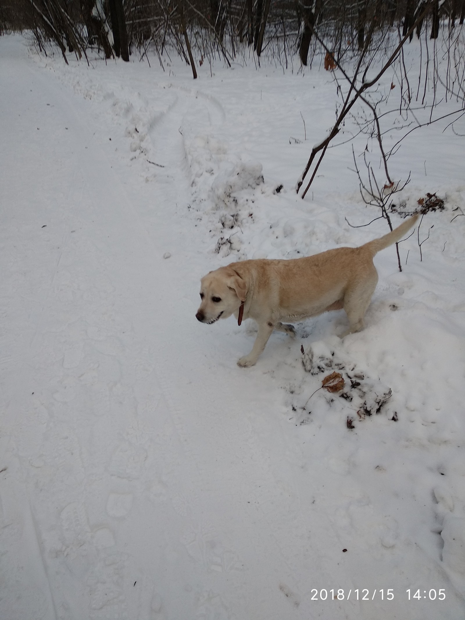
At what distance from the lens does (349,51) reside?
14719 mm

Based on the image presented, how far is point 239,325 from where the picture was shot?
3.90 m

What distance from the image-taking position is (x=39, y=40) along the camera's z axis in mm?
19609

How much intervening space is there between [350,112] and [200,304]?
8.18m

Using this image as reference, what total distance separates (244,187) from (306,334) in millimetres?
3184

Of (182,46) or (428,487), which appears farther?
(182,46)

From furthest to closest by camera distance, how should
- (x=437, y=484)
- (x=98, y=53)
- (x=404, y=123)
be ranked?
1. (x=98, y=53)
2. (x=404, y=123)
3. (x=437, y=484)

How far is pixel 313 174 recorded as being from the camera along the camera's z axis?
17.5ft

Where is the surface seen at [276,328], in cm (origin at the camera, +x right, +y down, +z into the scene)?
(53, 22, 388)

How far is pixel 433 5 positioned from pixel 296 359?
399cm

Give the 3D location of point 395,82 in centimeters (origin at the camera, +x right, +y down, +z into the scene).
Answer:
(508, -710, 1005)

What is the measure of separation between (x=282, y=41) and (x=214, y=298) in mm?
18466

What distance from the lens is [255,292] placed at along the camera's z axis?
3.34 metres

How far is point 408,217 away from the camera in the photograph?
4953 mm

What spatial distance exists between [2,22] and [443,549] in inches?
1691

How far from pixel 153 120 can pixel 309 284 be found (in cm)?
793

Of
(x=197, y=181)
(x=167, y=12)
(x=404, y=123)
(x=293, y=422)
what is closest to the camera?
(x=293, y=422)

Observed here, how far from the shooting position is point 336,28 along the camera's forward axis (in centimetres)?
1345

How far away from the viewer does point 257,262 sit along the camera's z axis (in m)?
3.48

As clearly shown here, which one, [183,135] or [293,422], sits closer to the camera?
[293,422]

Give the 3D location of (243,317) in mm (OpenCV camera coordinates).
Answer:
(121, 87, 3588)

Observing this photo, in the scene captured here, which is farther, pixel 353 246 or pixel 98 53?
pixel 98 53

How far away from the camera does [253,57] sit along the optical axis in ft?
47.0
